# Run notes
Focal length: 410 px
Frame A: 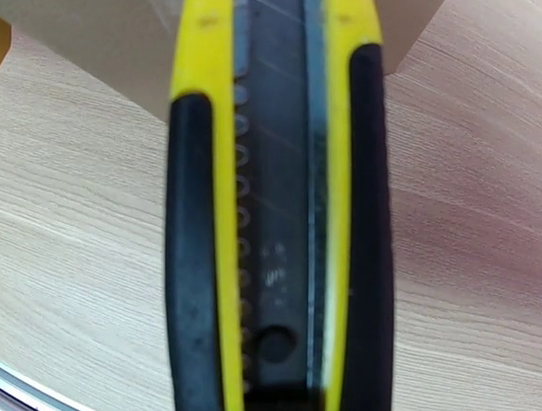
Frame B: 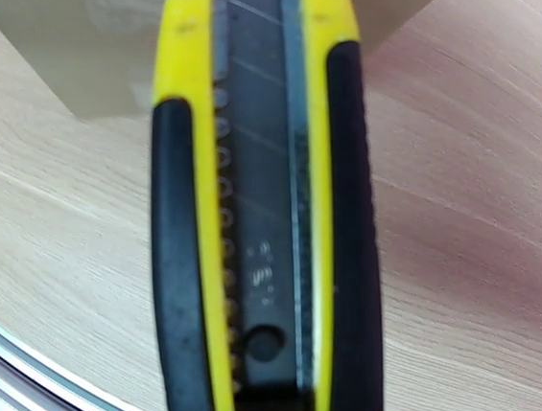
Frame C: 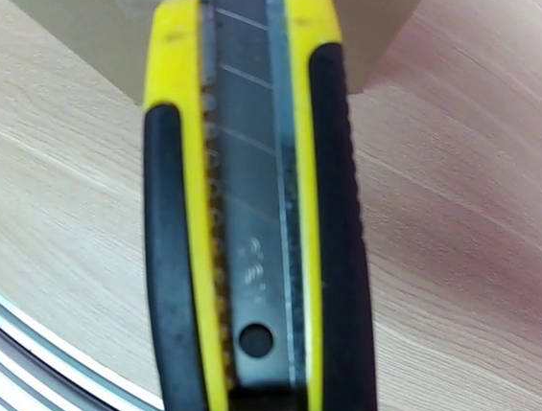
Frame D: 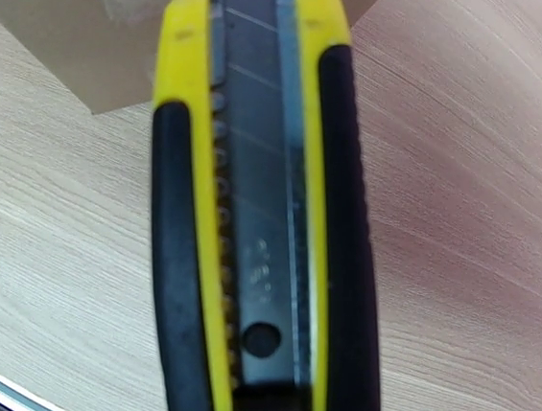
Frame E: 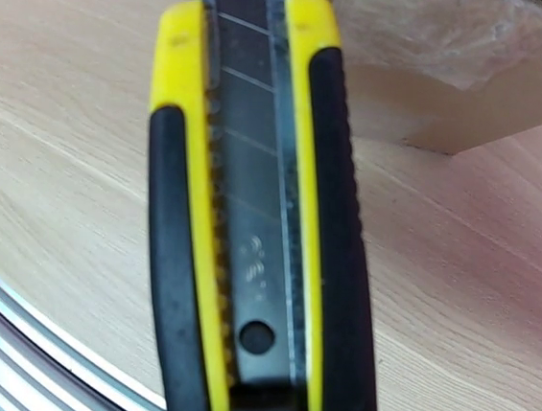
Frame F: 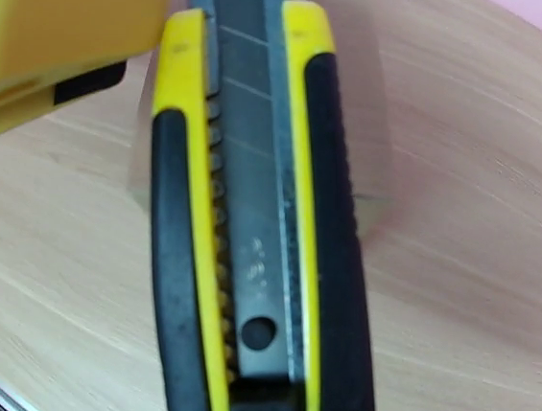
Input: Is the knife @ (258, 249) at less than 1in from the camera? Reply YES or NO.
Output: NO
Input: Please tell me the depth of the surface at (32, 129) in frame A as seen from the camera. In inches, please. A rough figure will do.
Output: 9in
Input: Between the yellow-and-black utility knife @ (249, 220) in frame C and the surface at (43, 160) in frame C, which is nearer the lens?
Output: the yellow-and-black utility knife @ (249, 220) in frame C
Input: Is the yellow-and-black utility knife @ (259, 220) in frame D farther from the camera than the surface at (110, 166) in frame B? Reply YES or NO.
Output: NO
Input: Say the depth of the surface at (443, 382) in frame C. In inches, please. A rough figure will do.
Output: 9in
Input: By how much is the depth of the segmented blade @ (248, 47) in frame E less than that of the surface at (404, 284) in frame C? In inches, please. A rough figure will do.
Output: 6in
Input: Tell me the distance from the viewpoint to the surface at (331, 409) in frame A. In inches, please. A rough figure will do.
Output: 2in
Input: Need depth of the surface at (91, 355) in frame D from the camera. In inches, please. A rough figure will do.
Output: 8in
